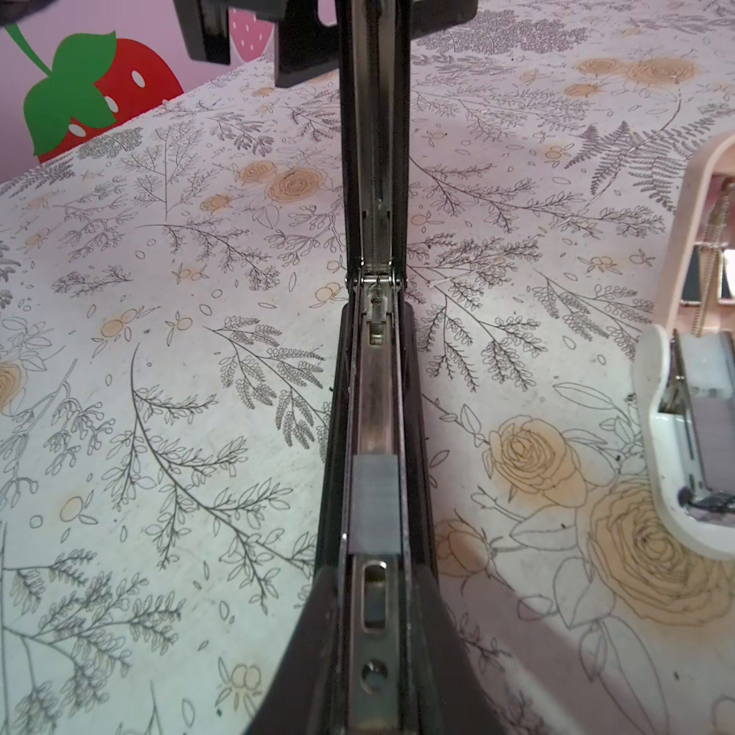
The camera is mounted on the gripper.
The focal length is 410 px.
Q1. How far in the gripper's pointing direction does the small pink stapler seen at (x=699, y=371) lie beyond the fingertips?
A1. Approximately 0.049 meters.

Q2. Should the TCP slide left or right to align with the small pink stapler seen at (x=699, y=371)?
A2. Right.

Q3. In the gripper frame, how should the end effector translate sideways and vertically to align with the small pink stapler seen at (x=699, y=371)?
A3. Right 0.102 meters / up 0.026 meters.

